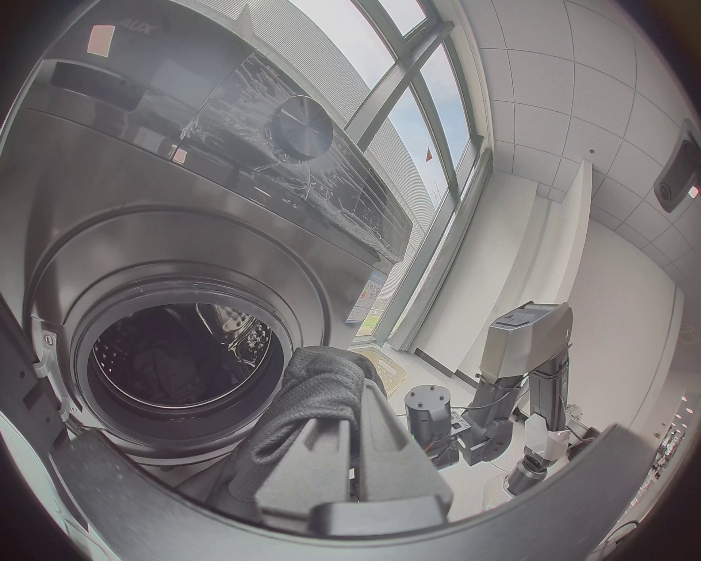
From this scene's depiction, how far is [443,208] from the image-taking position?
1947mm

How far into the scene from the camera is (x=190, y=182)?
0.354 feet

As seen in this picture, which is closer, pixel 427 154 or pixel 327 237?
pixel 327 237

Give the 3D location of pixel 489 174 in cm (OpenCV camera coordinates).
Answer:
(190.8, -146.3, 202.0)

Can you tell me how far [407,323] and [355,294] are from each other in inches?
76.35

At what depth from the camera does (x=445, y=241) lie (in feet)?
6.677

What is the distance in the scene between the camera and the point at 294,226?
0.191 meters

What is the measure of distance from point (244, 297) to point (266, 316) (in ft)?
0.139

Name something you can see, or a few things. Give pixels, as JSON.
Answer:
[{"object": "garment", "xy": [307, 402]}]

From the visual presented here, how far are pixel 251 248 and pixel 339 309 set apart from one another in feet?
0.600

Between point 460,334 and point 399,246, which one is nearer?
point 399,246

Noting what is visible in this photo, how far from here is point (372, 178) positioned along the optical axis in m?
0.244

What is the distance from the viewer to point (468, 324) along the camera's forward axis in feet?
6.697

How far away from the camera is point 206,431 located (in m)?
0.233

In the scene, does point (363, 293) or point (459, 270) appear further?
point (459, 270)

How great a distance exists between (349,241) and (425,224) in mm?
1882

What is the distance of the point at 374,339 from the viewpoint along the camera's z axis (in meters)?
2.085

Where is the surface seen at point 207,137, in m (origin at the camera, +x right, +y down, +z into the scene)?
(-0.105, -0.105, 0.097)
